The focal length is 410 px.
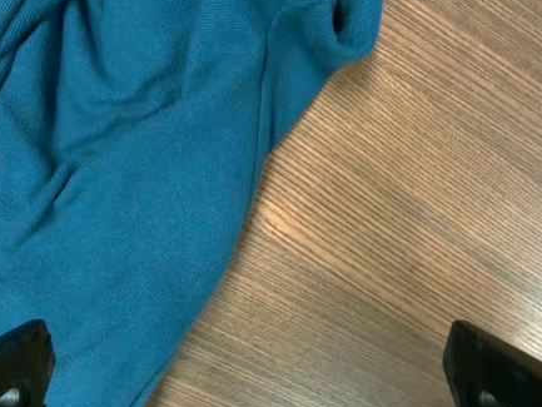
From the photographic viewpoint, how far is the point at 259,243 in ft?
0.678

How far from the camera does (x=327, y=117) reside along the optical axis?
0.200m

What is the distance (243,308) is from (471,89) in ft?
0.526

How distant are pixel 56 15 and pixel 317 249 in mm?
160

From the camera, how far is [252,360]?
0.218m

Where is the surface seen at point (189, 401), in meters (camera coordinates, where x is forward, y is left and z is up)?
(0.217, 0.044, -0.106)

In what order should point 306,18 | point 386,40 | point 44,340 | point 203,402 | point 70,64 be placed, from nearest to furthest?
point 44,340 → point 306,18 → point 70,64 → point 386,40 → point 203,402

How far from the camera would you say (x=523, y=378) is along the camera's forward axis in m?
0.071

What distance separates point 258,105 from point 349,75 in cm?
5.6

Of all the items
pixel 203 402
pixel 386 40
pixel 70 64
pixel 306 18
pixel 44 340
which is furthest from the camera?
pixel 203 402

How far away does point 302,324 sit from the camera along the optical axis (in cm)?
21.7

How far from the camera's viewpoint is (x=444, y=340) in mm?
230

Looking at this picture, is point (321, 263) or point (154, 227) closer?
point (154, 227)

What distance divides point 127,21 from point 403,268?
0.179 meters

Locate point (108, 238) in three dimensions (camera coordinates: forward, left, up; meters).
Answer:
(0.182, 0.074, -0.016)

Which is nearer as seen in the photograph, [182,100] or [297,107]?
[182,100]

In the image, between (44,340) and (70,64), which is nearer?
(44,340)

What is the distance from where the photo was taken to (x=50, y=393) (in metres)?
0.192

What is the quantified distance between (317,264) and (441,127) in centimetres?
9.4

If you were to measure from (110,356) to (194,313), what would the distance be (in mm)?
45

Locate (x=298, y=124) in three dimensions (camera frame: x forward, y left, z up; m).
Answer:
(0.198, -0.013, 0.038)

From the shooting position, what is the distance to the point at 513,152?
216 mm

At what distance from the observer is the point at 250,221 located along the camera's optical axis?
20.4cm
